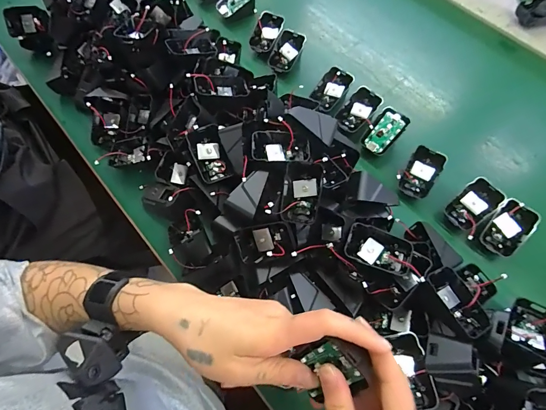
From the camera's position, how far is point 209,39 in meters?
0.531

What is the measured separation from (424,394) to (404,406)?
5.66 inches

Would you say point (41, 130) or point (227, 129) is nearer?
point (227, 129)

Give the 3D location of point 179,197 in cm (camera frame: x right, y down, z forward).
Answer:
(-12.9, -1.1, 46.3)

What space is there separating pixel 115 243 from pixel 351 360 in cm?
48.3

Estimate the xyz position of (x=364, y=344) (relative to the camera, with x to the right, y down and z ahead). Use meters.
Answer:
(0.060, 0.092, 0.221)

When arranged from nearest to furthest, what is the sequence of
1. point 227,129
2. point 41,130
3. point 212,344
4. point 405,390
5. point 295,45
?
point 405,390 < point 212,344 < point 227,129 < point 295,45 < point 41,130

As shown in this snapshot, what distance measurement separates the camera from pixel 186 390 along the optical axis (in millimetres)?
427

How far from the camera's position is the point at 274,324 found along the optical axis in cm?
23.7

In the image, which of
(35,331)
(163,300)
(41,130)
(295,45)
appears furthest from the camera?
(41,130)

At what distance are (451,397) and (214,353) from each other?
257mm

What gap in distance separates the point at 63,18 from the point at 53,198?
29.3cm

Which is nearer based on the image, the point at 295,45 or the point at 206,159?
the point at 206,159

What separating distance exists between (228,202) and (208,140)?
0.095 meters

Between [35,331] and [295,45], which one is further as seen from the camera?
[295,45]

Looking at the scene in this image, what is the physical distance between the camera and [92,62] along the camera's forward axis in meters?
0.524

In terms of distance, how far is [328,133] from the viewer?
16.50 inches

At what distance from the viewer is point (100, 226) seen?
1.897 feet

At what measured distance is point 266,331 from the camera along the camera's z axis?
9.26 inches

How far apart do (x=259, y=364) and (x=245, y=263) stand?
6.49 inches

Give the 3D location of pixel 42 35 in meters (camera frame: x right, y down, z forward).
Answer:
(-0.394, -0.289, 0.571)

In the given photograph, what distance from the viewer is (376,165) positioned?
1.643 ft

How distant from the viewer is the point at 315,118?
1.378 ft
